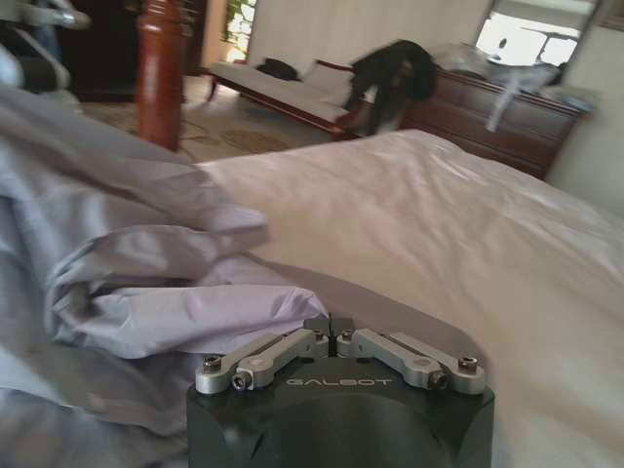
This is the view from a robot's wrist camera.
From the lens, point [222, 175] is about 70 cm away.
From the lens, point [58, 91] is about 201 cm away.
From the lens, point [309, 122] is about 331 cm away.
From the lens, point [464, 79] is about 275 cm away.
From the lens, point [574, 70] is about 276 cm away.
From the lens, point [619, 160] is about 275 cm away.
